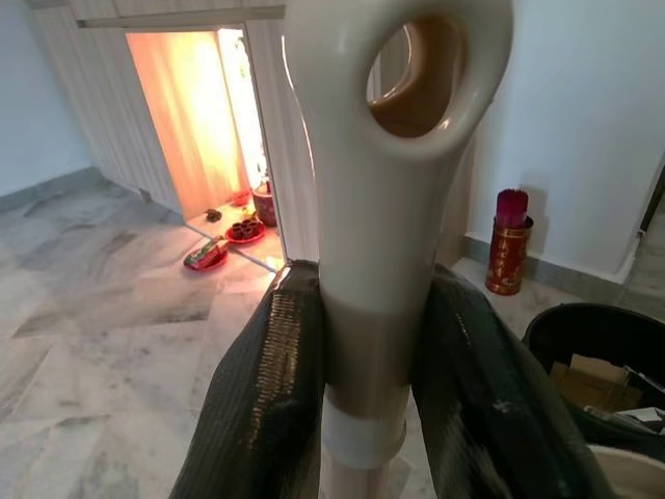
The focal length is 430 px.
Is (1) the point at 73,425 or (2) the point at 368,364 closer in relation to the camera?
(2) the point at 368,364

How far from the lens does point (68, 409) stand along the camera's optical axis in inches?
41.11

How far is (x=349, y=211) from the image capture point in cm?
6.5

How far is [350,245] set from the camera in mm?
68

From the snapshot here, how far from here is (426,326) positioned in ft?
0.27

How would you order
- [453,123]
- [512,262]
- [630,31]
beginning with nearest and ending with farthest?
[453,123], [630,31], [512,262]

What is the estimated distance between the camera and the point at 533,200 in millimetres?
1187

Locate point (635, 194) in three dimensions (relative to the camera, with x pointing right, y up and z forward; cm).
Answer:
(70.9, 12.8, 100.6)

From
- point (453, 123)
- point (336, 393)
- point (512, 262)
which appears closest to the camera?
point (453, 123)

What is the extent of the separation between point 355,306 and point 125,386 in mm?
1210

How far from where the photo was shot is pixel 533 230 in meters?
1.23

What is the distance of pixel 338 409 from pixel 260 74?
3.477ft

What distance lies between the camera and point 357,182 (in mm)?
62

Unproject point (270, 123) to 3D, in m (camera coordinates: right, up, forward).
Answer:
(-0.174, 0.323, 1.089)

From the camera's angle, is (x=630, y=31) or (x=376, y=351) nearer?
(x=376, y=351)

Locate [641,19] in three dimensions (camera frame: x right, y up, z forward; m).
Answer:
(0.611, 0.462, 0.855)

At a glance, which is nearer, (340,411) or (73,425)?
(340,411)

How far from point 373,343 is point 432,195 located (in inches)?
1.15

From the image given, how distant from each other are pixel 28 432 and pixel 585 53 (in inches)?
61.24

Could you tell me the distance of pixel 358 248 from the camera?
0.07 m

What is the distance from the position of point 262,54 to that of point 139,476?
979mm

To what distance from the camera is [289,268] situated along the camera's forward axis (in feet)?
0.28

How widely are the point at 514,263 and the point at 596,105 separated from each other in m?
0.44
